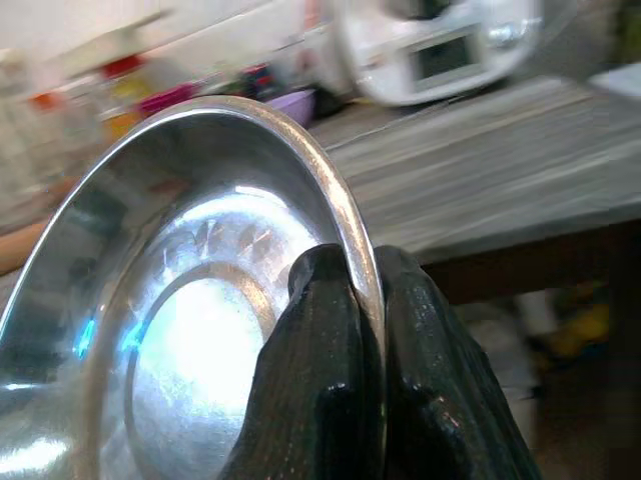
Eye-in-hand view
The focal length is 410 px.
Q: What depth does the camera see the steel plate located at (x=191, y=331) at?
[1] 147 millimetres
[2] 77 millimetres
[3] 41 millimetres
[4] 21 millimetres
A: [1]
Q: Need the camera-distance difference: the surface at (x=441, y=265) minus the surface at (x=94, y=417).
[1] 146 millimetres
[2] 299 millimetres
A: [1]
Q: Measure the straight-line distance from the steel plate located at (x=191, y=331) to the surface at (x=441, y=265).
[1] 103 millimetres
[2] 51 millimetres
[3] 210 millimetres
A: [3]
Q: What distance is the surface at (x=234, y=384) from the camera at?
[1] 86 millimetres
[2] 195 millimetres
[3] 57 millimetres
[4] 129 millimetres
A: [4]
Q: What's the z-distance of the surface at (x=497, y=183) from the camera?
[1] 361 millimetres
[2] 696 millimetres
[3] 1341 millimetres
A: [1]
Q: I'd like the distance from the camera to the surface at (x=267, y=383).
[1] 61 millimetres
[2] 32 millimetres
A: [1]
